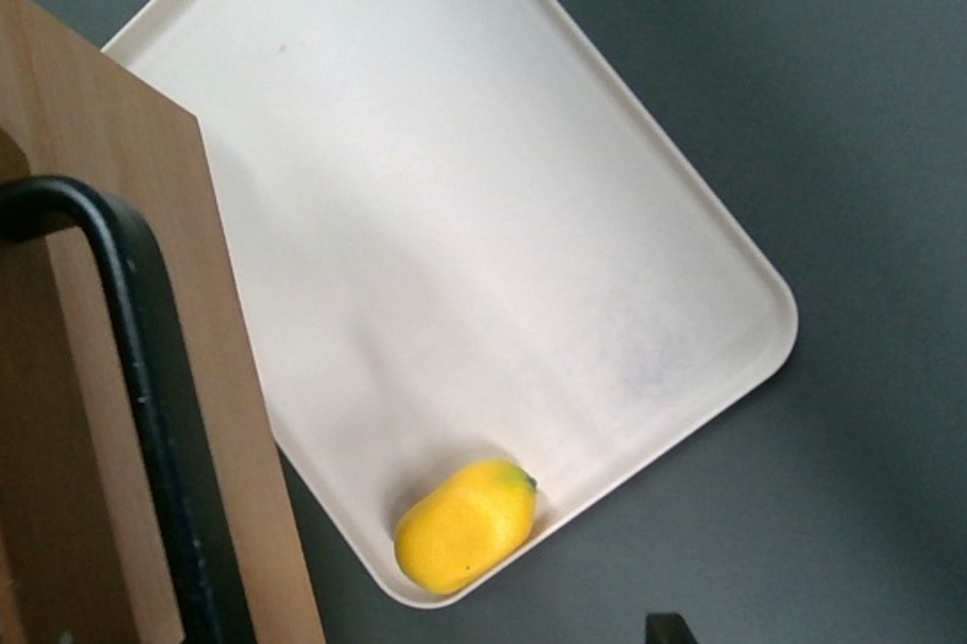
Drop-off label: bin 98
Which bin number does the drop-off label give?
Bin 98
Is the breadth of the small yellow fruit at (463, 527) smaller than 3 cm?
No
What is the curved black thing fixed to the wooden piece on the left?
A handle
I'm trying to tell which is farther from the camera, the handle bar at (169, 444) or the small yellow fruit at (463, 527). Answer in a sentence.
The small yellow fruit is further away.
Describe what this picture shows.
A yellow fruit that looks like a lemon or mango sits in the corner of a white tray on a dark grey surface, with a wooden object with a black handle at the left.
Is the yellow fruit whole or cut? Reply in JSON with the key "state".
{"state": "whole"}
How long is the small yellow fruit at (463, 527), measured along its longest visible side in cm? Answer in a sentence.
I'd say 8.1 cm.
